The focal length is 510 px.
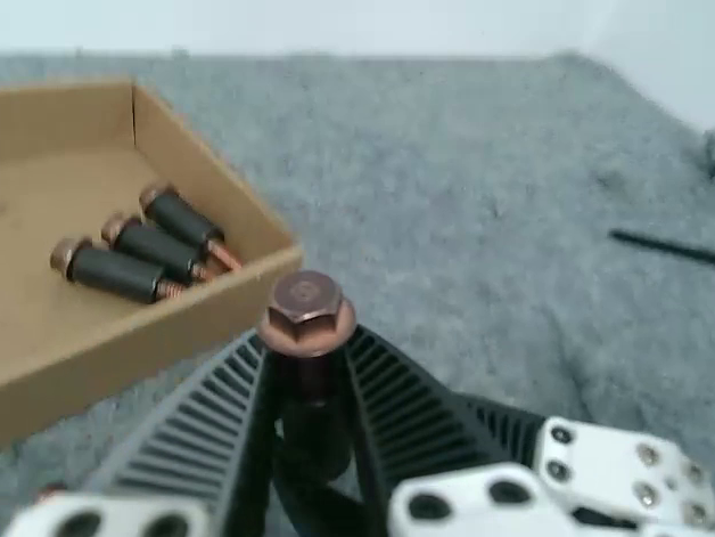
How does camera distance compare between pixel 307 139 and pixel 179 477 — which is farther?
pixel 307 139

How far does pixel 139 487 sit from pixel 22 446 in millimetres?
113

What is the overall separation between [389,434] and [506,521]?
0.080 feet

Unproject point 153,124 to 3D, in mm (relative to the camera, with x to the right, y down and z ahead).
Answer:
(-105, -73, 264)

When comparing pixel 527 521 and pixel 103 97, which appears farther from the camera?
pixel 103 97

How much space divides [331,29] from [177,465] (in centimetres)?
42.1

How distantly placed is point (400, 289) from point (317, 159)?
10.2cm

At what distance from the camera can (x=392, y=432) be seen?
8.9cm

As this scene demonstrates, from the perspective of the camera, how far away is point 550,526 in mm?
69

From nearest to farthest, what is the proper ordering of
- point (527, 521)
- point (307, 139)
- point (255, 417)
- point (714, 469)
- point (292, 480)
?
point (527, 521), point (255, 417), point (292, 480), point (714, 469), point (307, 139)

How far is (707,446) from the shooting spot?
0.722 ft

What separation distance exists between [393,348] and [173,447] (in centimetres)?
4.9

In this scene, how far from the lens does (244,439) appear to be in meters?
0.09

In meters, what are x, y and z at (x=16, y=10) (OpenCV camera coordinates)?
(-0.215, -0.162, 0.322)

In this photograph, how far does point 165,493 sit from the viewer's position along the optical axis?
77 mm

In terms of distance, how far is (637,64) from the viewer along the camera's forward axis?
56.6 cm

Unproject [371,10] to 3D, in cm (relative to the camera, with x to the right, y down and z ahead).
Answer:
(1.2, -21.8, 43.9)

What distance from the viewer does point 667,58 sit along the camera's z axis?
0.54m

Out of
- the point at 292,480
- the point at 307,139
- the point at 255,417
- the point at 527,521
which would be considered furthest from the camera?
the point at 307,139

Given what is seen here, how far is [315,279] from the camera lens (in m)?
0.12

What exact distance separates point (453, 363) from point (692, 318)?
151 mm

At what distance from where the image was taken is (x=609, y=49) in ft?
1.93

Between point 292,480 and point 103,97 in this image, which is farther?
point 103,97
